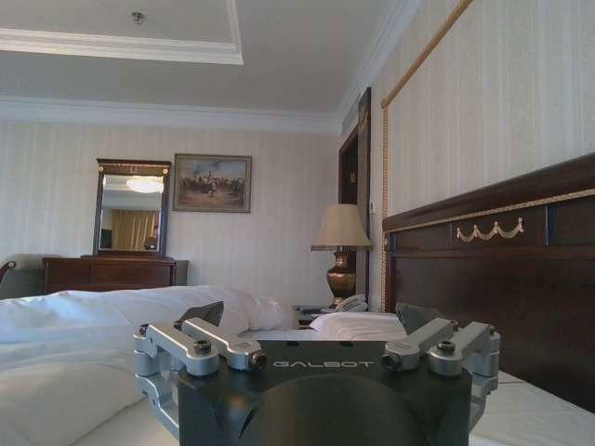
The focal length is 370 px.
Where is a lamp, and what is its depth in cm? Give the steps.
Location: (341, 234)
Edges: (327, 209), (355, 283)
Size in the image = √((355 − 327)² + (283 − 209)²) = 79 px
Real size ≈ 52.4 cm
Depth = focal length × real size ÷ size in the image = 370 × 52.4 ÷ 79 = 245.4 cm
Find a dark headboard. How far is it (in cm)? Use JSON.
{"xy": [525, 283], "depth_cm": 91.8}
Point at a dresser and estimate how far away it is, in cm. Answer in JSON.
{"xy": [89, 273], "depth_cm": 304.5}
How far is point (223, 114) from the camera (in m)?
3.654
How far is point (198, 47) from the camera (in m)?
2.732
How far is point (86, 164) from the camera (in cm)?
352.7
